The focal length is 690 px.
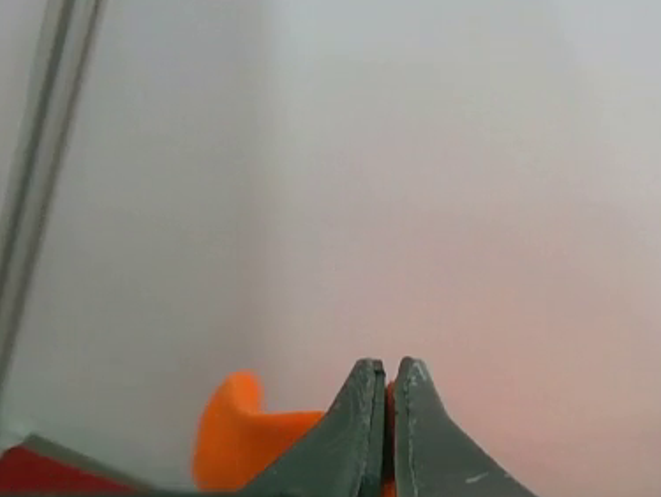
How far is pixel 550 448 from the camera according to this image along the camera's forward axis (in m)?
0.66

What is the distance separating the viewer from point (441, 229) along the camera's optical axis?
59.4cm

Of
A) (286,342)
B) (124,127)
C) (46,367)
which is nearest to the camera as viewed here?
(124,127)

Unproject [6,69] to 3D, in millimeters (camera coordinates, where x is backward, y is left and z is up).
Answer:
(-549, 245, 135)

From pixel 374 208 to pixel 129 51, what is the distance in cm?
23.8

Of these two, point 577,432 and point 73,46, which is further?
point 577,432

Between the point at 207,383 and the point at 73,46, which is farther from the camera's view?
the point at 207,383

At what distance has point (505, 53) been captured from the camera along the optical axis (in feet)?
1.73

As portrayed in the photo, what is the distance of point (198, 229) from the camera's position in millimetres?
640

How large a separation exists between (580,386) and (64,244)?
1.666 ft

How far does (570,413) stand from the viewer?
64.3cm

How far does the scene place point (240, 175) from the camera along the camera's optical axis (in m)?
0.61

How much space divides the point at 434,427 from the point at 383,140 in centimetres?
48.6

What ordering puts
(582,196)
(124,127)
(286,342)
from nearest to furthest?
(582,196), (124,127), (286,342)

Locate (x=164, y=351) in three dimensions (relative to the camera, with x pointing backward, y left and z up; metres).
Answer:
(-0.703, 0.165, -0.105)

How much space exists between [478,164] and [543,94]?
0.07m

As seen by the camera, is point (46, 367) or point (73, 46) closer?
point (73, 46)

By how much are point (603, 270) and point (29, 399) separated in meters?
0.61

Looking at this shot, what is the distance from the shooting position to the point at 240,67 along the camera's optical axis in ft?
1.88

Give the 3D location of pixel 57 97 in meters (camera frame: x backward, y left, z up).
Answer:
(-0.597, 0.225, 0.124)

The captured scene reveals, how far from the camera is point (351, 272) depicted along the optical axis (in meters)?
0.63

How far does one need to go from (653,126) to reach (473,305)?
0.21m

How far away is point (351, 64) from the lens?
554 mm
